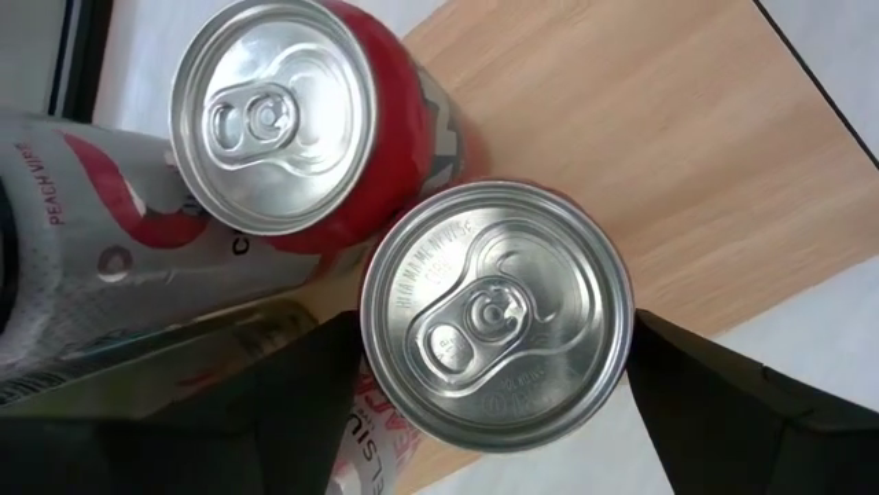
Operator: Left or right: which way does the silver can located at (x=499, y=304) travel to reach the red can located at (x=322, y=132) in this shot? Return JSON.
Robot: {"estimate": "left"}
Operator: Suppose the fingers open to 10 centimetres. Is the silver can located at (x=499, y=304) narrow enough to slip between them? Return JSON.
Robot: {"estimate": true}
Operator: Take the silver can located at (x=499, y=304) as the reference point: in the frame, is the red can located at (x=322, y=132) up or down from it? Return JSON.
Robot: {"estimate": "up"}
